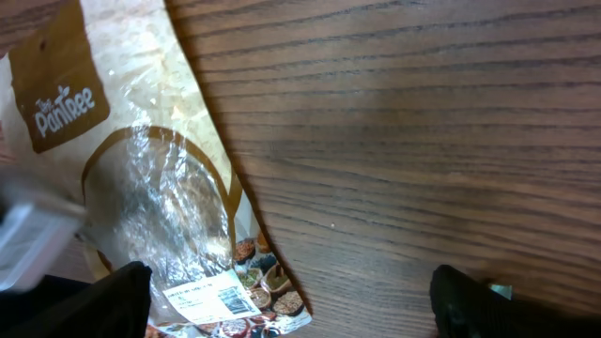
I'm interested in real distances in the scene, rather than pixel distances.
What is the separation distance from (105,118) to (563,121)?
223mm

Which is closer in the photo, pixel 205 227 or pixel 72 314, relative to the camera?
pixel 72 314

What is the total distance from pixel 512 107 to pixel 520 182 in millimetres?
36

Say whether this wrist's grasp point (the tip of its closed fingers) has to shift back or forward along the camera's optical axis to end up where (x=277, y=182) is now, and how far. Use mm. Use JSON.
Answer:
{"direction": "forward", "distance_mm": 81}

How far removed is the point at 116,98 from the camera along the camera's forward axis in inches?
6.34

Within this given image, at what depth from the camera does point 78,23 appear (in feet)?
0.52

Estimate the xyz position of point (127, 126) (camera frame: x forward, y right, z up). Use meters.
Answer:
(0.164, -0.093, 0.022)

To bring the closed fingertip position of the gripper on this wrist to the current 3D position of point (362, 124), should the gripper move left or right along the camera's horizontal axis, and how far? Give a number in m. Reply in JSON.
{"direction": "right", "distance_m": 0.033}

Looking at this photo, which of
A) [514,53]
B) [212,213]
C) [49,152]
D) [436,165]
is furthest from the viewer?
[49,152]

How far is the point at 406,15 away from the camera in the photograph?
13.1 centimetres

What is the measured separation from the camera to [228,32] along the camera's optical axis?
0.507 feet

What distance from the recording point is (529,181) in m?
0.14

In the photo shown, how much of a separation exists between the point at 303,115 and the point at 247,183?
54mm

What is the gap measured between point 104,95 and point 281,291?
0.503 feet

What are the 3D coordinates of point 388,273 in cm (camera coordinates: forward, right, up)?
(17.7, 5.3, -6.2)

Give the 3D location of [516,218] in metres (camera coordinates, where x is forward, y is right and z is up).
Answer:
(0.147, 0.107, -0.025)

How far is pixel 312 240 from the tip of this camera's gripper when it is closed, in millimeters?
90

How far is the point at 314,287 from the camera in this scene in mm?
195

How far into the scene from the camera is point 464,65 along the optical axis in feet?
0.43

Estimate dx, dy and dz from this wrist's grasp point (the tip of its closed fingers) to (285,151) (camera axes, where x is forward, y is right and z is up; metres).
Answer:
(0.073, -0.006, 0.044)

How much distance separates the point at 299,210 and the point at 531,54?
13.1 cm

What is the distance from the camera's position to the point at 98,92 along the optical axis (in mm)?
163

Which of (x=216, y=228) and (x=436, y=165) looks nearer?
(x=436, y=165)

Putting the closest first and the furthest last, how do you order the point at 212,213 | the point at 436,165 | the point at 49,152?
the point at 436,165
the point at 212,213
the point at 49,152

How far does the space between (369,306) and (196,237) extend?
114 mm

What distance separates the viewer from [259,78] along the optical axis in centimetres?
15.8

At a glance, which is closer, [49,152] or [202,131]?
[202,131]
